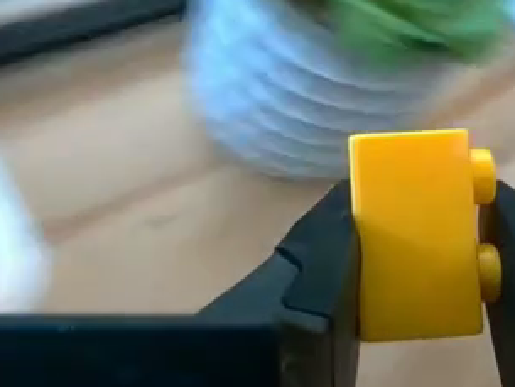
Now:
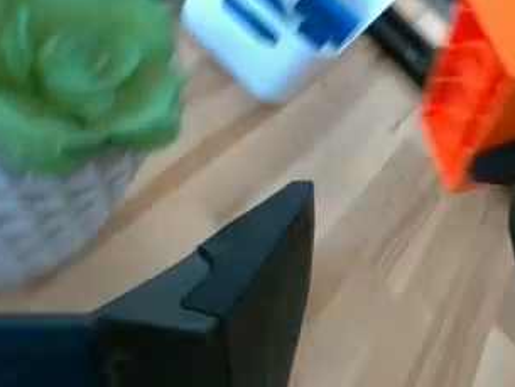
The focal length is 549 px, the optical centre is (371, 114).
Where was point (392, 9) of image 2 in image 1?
out of view
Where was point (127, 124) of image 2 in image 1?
[456, 29]
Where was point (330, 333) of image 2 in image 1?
out of view
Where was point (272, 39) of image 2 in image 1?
out of view
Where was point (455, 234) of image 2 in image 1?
out of view
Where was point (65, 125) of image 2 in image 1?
[405, 20]
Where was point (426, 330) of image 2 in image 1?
out of view
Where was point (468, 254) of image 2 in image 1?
out of view
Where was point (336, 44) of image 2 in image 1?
out of view
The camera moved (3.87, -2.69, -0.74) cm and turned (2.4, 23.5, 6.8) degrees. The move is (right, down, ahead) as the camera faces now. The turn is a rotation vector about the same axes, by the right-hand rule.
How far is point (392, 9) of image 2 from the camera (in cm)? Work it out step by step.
Match in image 1: out of view, so can't triangulate
Depth ≈ 69.2 cm
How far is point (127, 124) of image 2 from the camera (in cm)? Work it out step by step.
Match in image 1: (456, 29)
Lens distortion: small
With the camera's turn undone = (456, 29) rotated by (-2.4, -23.5, -6.8) degrees = (218, 55)
Parallax in x = 218 − 127 = 91 px
Pixels from centre = 218 − 371 = -153 px
Depth = (focal length × move right − pixels from centre × move ahead) / parallax = (549 × 3.87 − (-153) × (-0.74)) / 91 = (2124.63 − 113.22) / 91 = 2011.41 / 91 = 22.1 cm
